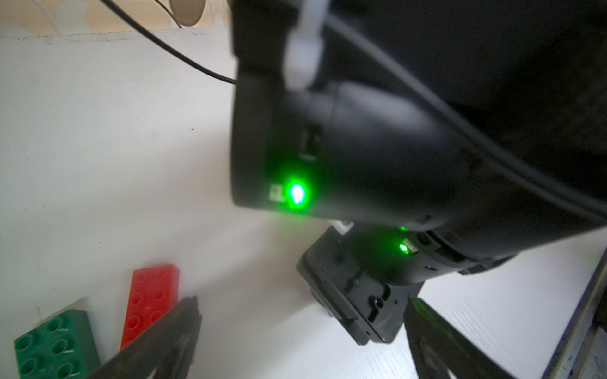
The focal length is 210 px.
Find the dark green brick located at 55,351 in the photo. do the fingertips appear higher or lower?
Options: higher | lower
higher
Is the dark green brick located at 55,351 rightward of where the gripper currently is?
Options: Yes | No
No
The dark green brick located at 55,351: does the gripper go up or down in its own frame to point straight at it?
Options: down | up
down
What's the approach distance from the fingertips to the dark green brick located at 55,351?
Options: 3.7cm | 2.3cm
2.3cm
